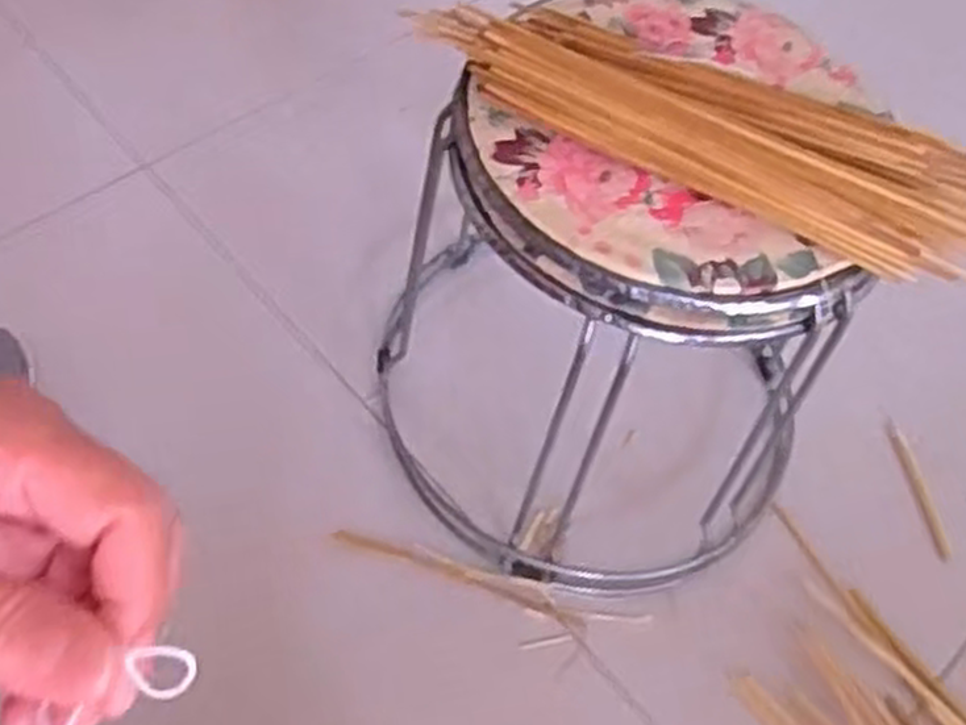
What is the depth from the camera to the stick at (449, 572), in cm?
79.4
